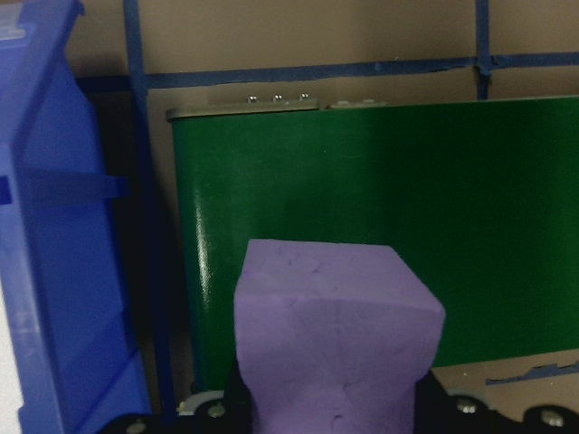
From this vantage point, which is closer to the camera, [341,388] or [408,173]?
[341,388]

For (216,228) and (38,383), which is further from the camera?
(216,228)

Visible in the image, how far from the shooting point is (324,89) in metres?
0.28

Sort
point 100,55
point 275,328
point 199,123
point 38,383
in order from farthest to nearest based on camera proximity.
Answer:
point 100,55 → point 199,123 → point 38,383 → point 275,328

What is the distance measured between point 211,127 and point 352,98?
112 mm

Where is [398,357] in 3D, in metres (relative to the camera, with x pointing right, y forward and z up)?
(0.033, 0.131, -0.044)

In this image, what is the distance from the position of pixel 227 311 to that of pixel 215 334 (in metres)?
0.01

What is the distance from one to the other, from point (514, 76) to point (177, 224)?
0.814 ft

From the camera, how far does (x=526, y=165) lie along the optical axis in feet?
0.74

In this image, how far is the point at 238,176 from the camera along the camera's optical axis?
21.2 centimetres

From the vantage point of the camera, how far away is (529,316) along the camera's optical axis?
0.23m

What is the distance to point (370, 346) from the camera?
0.13 metres

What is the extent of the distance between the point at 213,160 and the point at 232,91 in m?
0.08

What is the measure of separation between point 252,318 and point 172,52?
0.671ft

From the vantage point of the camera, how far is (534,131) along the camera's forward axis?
22.4 centimetres

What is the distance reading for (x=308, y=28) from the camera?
26.9cm

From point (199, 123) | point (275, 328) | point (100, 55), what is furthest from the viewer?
point (100, 55)

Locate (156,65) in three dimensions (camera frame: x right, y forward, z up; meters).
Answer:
(-0.088, 0.267, 0.097)

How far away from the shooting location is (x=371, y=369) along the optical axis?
13.2 centimetres

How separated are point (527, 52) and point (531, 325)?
0.18 meters

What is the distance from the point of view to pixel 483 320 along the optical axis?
0.747 feet

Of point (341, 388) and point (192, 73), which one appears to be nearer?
point (341, 388)

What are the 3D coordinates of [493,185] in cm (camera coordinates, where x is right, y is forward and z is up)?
(10.7, 22.5, 1.7)
